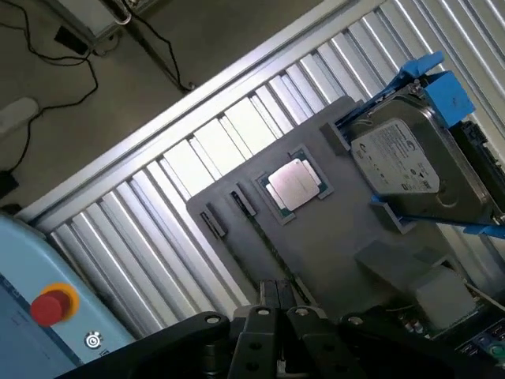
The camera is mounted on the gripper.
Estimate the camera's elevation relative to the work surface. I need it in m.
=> 0.33
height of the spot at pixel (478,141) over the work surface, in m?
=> 0.16
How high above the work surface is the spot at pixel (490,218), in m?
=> 0.15
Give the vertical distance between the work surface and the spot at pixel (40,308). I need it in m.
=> 0.06
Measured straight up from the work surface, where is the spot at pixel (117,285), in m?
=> 0.00
